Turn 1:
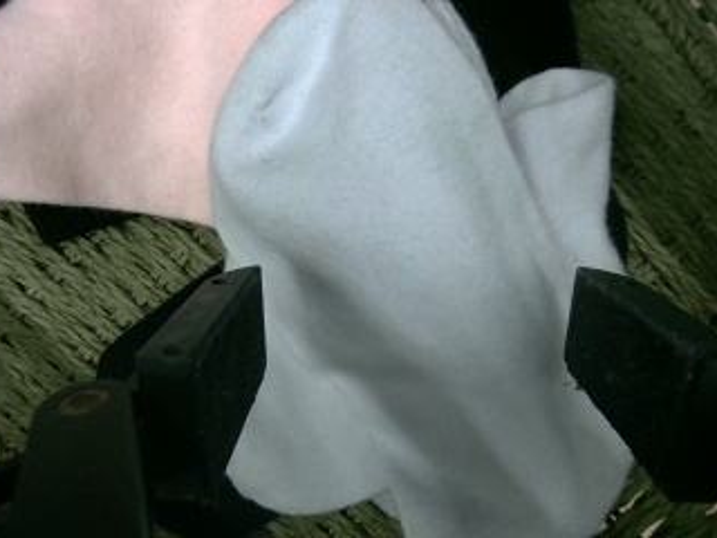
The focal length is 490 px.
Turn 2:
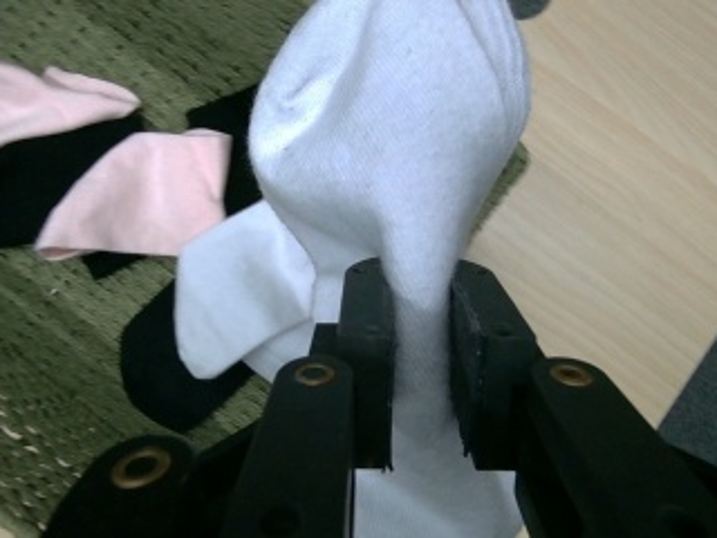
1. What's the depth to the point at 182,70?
33.9 cm
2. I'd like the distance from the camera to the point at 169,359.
31.2 cm
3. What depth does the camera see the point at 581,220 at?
32.7 cm
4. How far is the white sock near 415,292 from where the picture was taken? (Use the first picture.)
8.8 cm
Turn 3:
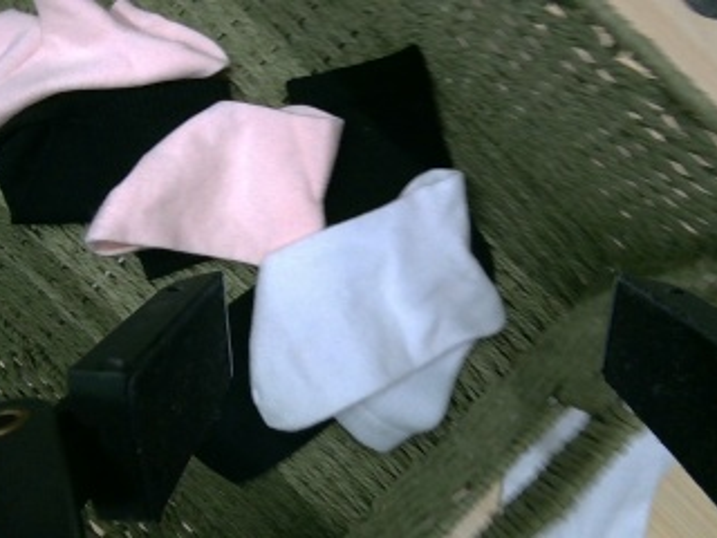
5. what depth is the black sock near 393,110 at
25.2 cm
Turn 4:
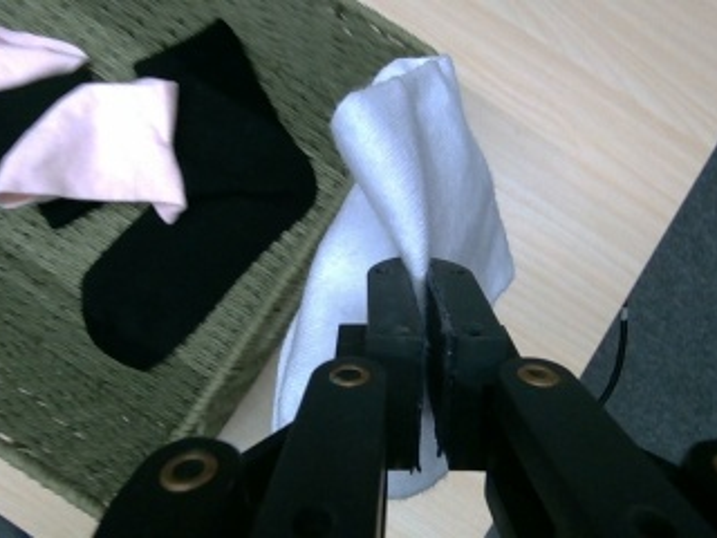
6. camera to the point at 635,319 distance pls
97.4 cm
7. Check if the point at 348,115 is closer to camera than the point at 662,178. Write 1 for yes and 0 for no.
1
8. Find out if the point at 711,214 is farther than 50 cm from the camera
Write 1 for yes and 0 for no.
1
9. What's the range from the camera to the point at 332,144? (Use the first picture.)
8.6 cm
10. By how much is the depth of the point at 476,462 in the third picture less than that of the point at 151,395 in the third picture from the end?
11.5 cm
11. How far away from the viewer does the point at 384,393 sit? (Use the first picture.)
9.8 cm
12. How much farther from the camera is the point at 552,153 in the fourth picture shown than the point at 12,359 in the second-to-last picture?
10.2 cm
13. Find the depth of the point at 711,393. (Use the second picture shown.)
94.1 cm
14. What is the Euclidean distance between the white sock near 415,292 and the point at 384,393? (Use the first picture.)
2.3 cm
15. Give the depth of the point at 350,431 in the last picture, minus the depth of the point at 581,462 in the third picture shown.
-8.4 cm
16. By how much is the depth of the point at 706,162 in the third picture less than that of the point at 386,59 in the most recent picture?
9.1 cm
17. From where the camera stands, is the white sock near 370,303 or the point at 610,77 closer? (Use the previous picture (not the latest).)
the point at 610,77
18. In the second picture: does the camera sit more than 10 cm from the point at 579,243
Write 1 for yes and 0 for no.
1
